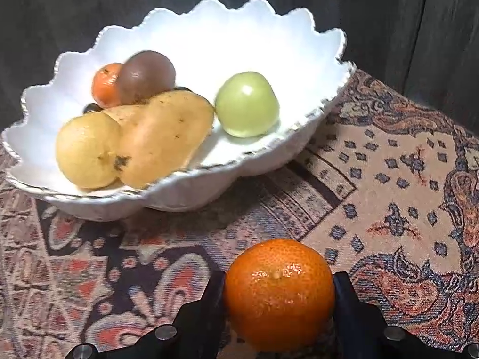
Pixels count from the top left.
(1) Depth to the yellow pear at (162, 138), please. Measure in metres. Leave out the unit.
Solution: 0.159
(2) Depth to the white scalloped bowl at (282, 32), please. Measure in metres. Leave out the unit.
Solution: 0.243
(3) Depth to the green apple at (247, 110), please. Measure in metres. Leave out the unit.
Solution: 0.183
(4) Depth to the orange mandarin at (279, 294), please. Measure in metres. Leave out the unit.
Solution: 0.096
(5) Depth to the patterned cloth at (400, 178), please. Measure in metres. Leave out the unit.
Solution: 0.194
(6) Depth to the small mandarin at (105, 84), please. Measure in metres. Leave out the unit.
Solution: 0.221
